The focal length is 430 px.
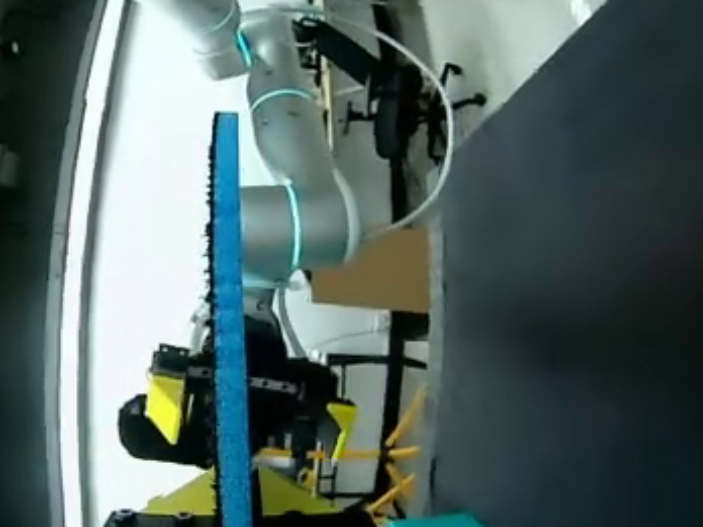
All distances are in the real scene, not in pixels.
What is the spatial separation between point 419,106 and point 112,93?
2.56 m

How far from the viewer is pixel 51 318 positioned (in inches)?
96.28

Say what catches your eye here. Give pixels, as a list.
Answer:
- insole (225, 318)

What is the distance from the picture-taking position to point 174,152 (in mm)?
3132

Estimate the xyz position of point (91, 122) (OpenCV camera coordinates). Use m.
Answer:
(-1.912, -1.161, 2.722)

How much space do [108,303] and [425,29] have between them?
3.24 meters

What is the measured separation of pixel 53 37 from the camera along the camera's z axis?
105.56 inches

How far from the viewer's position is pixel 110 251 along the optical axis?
2.94 meters

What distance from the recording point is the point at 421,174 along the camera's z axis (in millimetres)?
3064

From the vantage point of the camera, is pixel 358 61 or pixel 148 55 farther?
pixel 148 55

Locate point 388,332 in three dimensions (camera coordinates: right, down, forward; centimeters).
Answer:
(30.0, 52.5, 330.6)

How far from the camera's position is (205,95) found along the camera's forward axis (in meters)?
3.24

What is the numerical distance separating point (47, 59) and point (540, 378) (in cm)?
396.0

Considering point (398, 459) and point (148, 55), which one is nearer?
point (398, 459)

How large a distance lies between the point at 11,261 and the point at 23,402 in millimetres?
1111

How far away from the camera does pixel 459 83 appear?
245.5cm

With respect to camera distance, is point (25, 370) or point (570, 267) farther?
point (25, 370)

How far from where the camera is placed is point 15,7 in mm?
2279
